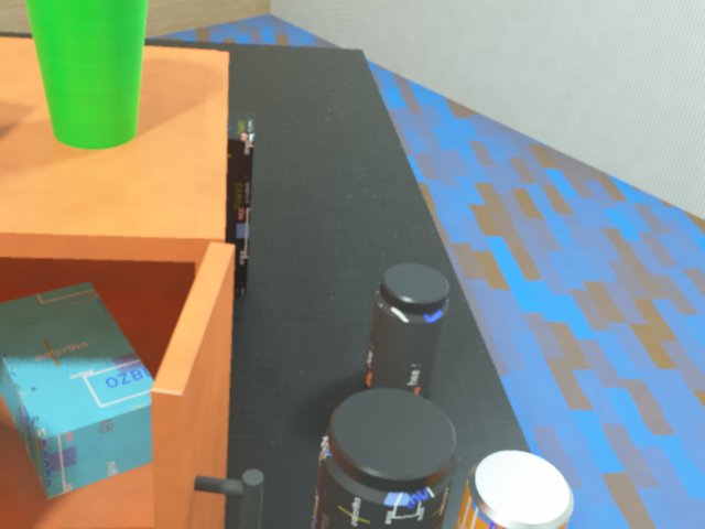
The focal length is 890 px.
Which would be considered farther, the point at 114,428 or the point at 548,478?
the point at 114,428

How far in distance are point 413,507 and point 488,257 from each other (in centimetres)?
202.3

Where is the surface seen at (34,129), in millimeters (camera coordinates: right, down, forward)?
(-208, -88, 581)

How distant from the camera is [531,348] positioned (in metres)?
2.19

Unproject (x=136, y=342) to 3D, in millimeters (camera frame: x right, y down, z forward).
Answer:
(-192, 69, 787)

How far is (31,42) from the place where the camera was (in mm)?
702

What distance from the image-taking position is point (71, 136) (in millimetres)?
561

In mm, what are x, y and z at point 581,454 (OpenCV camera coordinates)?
(489, 407, 1900)

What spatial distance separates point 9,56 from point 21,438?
0.952 feet

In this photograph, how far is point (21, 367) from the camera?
657 millimetres

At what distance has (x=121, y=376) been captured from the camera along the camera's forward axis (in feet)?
2.17

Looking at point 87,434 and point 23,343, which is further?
point 23,343

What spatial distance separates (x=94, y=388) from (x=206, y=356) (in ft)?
0.78

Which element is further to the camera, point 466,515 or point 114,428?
point 114,428

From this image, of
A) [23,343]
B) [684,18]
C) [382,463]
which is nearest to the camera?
[382,463]

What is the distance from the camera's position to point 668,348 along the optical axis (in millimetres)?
2246

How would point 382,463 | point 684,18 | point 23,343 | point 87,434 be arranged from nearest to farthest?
point 382,463
point 87,434
point 23,343
point 684,18

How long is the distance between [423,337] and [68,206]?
33.2cm

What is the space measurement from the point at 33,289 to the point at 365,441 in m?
0.43

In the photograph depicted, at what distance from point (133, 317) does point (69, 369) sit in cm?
15.7

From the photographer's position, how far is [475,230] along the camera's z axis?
2.63 meters

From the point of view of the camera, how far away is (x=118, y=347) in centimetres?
68.7

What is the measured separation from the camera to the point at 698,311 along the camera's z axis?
240.1cm
